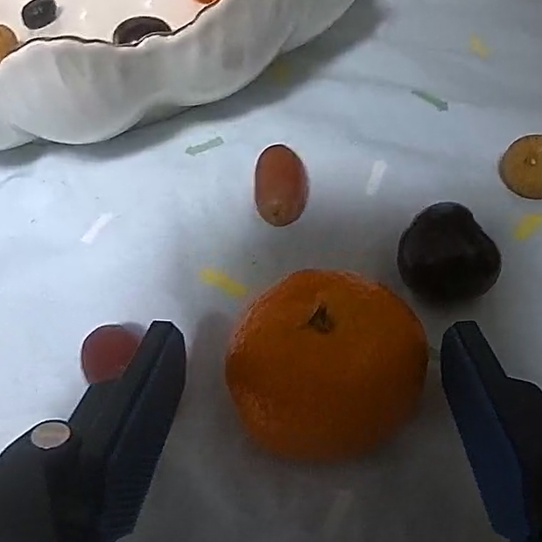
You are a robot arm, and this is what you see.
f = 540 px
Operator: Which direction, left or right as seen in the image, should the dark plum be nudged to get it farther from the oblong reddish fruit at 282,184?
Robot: right
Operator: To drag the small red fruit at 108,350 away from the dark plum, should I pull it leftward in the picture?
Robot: yes
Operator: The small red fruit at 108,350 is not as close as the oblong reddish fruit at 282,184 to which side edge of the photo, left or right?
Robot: right
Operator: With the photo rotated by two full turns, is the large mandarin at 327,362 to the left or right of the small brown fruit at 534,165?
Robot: left
